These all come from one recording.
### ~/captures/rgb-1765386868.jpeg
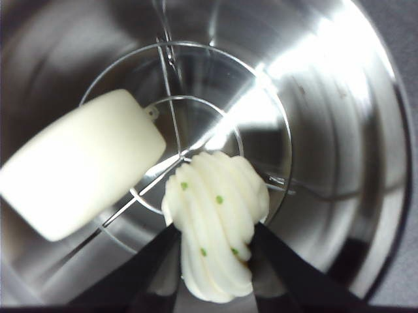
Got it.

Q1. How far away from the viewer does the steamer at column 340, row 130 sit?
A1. 14.4 cm

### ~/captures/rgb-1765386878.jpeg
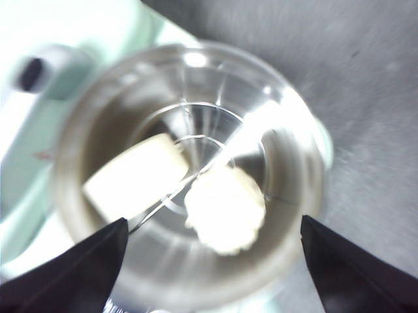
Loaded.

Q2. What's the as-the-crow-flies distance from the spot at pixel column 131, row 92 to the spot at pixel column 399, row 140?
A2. 26.4 cm

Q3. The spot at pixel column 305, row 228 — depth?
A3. 11.6 cm

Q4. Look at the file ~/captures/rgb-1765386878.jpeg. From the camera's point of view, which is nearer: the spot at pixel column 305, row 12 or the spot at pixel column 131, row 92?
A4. the spot at pixel column 131, row 92

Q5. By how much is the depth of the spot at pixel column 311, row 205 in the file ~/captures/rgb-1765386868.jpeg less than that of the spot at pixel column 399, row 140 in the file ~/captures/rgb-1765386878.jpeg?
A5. 13.9 cm

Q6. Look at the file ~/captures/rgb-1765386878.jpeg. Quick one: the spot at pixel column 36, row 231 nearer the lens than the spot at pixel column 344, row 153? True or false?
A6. true

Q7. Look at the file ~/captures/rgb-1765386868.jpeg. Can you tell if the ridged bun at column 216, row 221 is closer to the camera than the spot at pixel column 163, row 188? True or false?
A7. true

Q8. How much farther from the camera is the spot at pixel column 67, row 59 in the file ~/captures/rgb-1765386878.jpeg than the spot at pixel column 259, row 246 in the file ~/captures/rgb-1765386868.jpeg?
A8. 8.8 cm

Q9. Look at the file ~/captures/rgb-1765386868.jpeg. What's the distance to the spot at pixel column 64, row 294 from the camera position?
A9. 13.6 cm

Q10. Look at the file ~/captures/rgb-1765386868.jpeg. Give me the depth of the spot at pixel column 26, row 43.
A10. 10.9 cm

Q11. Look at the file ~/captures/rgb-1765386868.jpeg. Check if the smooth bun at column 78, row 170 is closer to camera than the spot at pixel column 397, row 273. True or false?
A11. true

